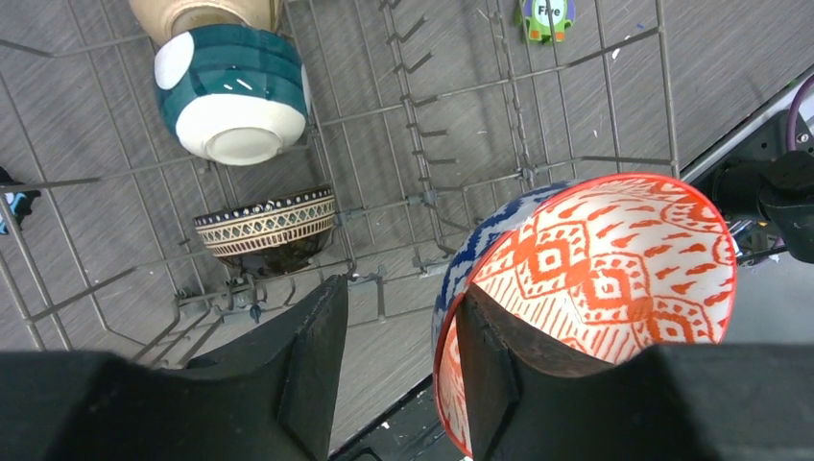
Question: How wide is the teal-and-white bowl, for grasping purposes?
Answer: The real width of the teal-and-white bowl is roughly 10.3 centimetres.

